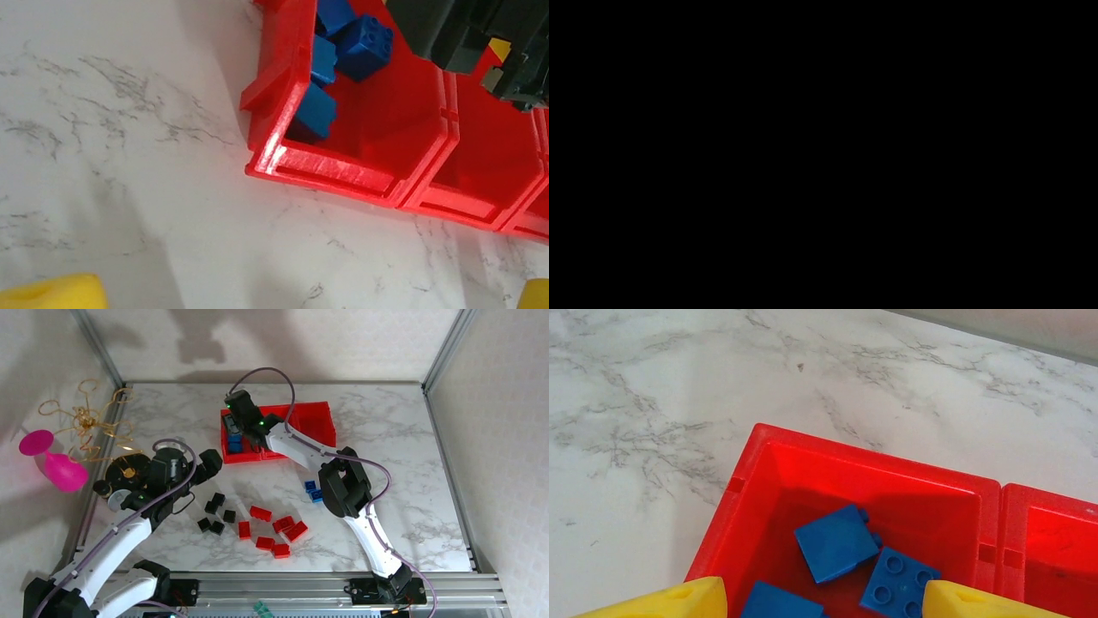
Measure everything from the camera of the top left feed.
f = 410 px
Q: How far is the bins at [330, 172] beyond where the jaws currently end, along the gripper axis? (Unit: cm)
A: About 16.0 cm along the axis.
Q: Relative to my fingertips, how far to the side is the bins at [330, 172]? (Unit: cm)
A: Something like 1.1 cm right.
